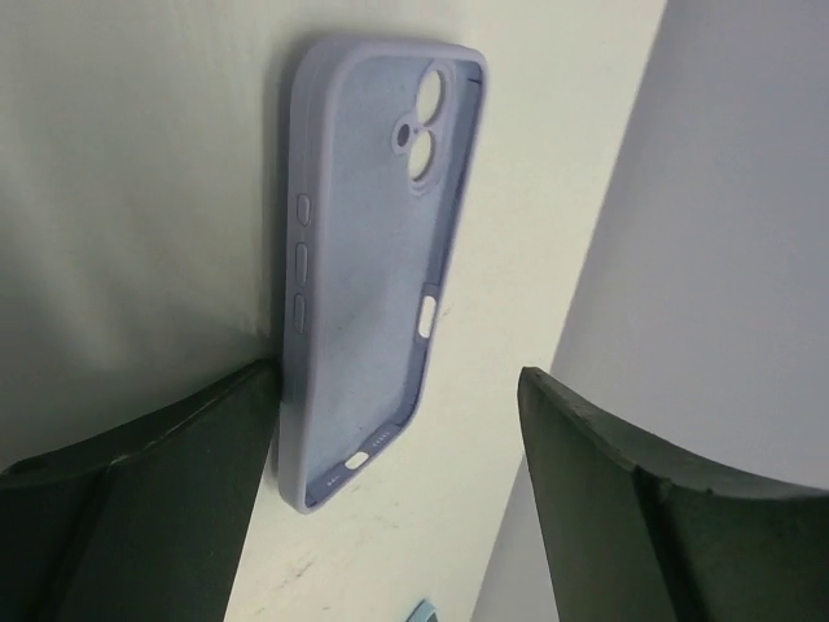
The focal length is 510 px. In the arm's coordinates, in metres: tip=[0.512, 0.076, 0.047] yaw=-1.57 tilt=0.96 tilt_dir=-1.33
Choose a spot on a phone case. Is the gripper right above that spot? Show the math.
Phone case: at (369, 259)
Where the gripper would land: (333, 341)
Gap right in the image ≈ 0.019 m
Gap up in the image ≈ 0.020 m
Image right, in the arm's axes = (cos(yaw), sin(yaw)) = (cos(-1.57), sin(-1.57)) = (0.001, -1.000)
Image up, in the arm's axes = (-sin(yaw), cos(yaw)) = (1.000, 0.001)
Move = gap right * image right + gap up * image up = 0.019 * (0.001, -1.000) + 0.020 * (1.000, 0.001) = (0.020, -0.019) m
New position = tip + move = (0.512, 0.076) + (0.020, -0.019) = (0.532, 0.057) m
Distance to move = sqrt(0.020^2 + (-0.019)^2) = 0.028 m
Lined up (within 0.02 m)? 0.028 >= 0.02, so no
